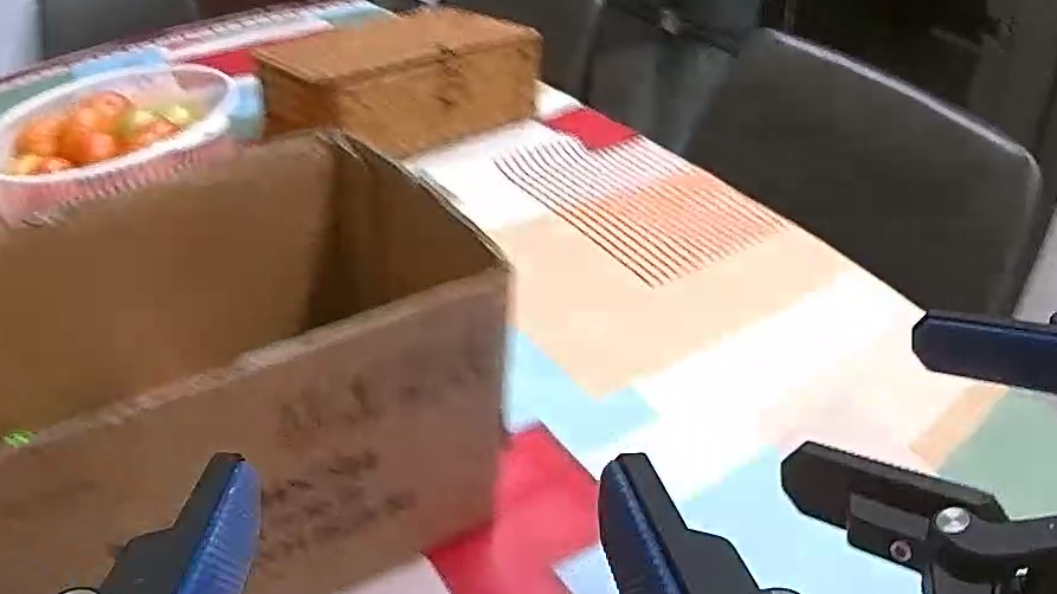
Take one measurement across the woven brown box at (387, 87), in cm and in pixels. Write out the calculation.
Real size ≈ 27.3 cm
Edge pixels: (265, 108), (538, 62)
Size in the image = √((538 - 265)² + (108 - 62)²) = 277 px
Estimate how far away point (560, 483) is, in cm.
35.7
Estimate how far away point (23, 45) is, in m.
1.68
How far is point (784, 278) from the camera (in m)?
0.49
